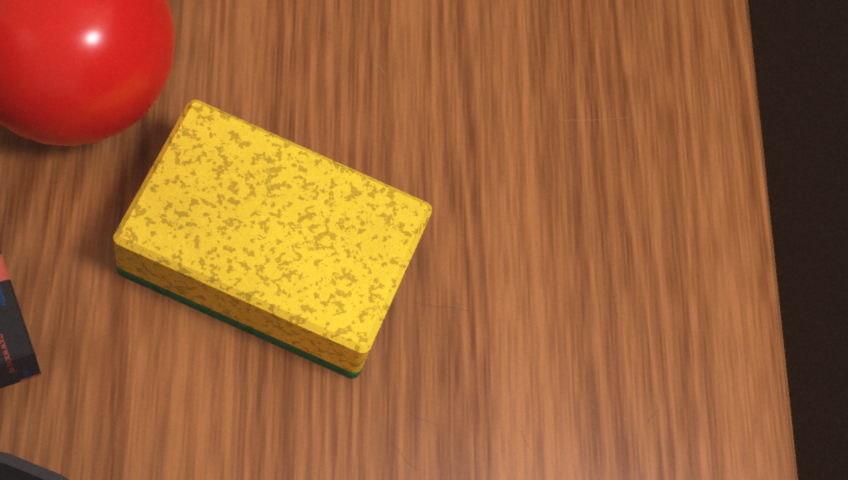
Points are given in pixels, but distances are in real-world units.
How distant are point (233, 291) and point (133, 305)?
4.4 centimetres

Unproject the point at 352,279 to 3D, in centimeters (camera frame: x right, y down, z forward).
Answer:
(-2.2, 1.2, 43.8)

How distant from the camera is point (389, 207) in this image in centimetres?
44.9

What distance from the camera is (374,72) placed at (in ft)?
1.648

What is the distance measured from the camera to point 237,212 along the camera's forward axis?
0.440m

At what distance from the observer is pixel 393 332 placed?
0.466m

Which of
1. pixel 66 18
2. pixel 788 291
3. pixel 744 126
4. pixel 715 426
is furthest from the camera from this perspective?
pixel 788 291

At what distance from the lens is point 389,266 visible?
0.441 metres

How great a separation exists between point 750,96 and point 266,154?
0.192 meters

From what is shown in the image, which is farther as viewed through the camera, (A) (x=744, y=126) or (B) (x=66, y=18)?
(A) (x=744, y=126)

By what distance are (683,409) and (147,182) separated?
0.636 feet

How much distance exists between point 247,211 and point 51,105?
0.223ft

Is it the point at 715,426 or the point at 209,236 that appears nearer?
the point at 209,236

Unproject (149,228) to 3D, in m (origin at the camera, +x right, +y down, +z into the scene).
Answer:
(-0.085, -0.004, 0.433)

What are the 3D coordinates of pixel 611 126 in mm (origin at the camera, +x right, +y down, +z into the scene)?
(69, -42, 510)

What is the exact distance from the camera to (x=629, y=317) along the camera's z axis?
18.99 inches

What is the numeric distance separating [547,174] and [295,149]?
9.8cm

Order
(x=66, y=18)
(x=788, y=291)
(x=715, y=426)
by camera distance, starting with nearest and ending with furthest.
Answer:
(x=66, y=18) < (x=715, y=426) < (x=788, y=291)

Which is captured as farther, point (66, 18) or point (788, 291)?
point (788, 291)

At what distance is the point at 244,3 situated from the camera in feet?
1.655

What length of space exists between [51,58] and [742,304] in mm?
248

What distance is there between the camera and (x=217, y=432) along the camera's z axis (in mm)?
443

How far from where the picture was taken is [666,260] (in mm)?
493
